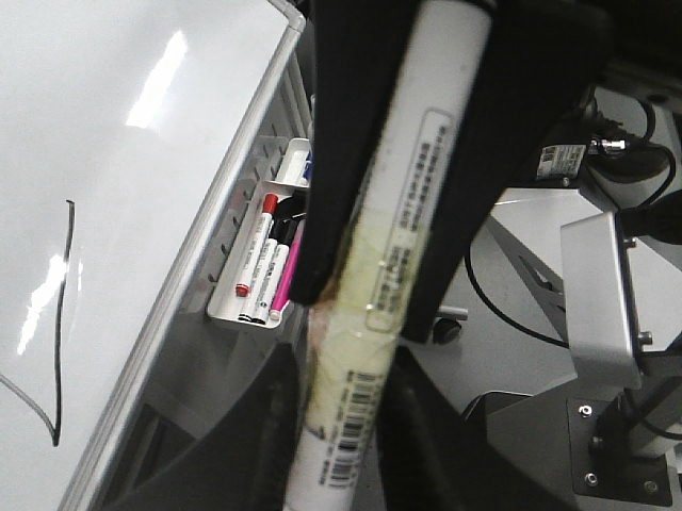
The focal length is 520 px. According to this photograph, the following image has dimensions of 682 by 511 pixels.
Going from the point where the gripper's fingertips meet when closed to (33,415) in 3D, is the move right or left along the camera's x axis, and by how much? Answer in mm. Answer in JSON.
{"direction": "left", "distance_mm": 195}

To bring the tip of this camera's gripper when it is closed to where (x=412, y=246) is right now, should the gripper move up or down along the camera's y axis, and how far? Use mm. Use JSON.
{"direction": "up", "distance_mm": 31}

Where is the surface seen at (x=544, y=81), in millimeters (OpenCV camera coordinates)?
(38, -29, 99)

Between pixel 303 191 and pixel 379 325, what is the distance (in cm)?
57.7

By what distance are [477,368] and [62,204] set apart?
43.52 inches

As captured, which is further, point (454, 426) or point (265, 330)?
point (265, 330)

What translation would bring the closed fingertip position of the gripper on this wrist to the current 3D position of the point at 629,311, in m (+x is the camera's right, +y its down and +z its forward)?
(0.116, -0.002, 0.098)

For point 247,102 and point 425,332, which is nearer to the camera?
point 425,332

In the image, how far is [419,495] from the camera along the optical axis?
74 millimetres

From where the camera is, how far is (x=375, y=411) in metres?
0.10

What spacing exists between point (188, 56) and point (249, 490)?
1.624 feet

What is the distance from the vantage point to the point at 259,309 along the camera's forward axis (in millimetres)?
572

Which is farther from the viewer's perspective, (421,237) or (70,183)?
(70,183)

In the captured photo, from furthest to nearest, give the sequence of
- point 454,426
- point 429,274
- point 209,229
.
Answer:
1. point 209,229
2. point 429,274
3. point 454,426

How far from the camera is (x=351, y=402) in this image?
9.8cm

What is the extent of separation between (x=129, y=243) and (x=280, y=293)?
20.9 cm

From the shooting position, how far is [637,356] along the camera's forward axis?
206 millimetres

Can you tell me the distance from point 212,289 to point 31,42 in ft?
0.95

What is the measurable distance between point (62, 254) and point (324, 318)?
0.34 metres

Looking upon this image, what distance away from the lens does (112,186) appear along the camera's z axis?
413 millimetres

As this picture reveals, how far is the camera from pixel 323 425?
0.10 meters

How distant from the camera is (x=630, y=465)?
0.39m

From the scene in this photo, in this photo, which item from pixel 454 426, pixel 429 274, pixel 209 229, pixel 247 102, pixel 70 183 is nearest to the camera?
pixel 454 426

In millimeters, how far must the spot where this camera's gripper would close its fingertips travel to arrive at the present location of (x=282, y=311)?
462

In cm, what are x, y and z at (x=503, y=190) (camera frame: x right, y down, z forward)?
(3.2, -0.9, 10.3)

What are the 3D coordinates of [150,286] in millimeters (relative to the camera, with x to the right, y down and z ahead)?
(-148, 41, 409)

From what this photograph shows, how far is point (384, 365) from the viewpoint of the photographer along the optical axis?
0.10 meters
